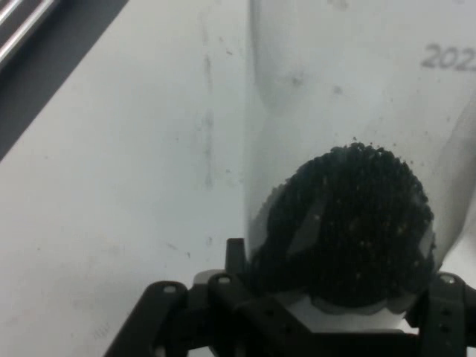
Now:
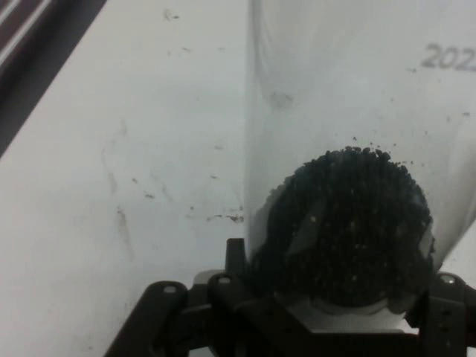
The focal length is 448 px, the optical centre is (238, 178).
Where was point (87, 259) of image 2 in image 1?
[181, 85]
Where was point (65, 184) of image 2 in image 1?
[172, 30]
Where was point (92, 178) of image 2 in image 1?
[191, 31]
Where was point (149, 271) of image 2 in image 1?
[221, 102]
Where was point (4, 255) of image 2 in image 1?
[127, 70]
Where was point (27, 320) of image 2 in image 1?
[139, 114]
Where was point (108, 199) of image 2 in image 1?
[200, 48]
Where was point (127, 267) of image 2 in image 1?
[207, 97]
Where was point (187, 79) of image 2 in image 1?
out of view
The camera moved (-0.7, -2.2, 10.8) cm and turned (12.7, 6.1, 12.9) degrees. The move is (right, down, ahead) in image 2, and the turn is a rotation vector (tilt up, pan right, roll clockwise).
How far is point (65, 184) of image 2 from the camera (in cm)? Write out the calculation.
In image 1: (172, 30)
Lens distortion: small
Without the rotation = (172, 30) rotated by (-12.7, -6.1, -12.9) degrees = (106, 154)
Shift in x = 106 − 65 = 41 px
Pixels from centre = 106 − 238 = -132 px
Depth = (focal length × move right − pixels from centre × move ahead) / shift = (448 × (-0.7) − (-132) × 10.8) / 41 = (-313.6 − (-1425.6)) / 41 = 1112 / 41 = 27.1 cm
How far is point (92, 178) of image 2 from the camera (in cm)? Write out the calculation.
In image 1: (191, 31)
Lens distortion: small
Without the rotation = (191, 31) rotated by (-12.7, -6.1, -12.9) degrees = (125, 152)
Shift in x = 125 − 92 = 33 px
Pixels from centre = 125 − 238 = -113 px
Depth = (focal length × move right − pixels from centre × move ahead) / shift = (448 × (-0.7) − (-113) × 10.8) / 33 = (-313.6 − (-1220.4)) / 33 = 906.8 / 33 = 27.5 cm
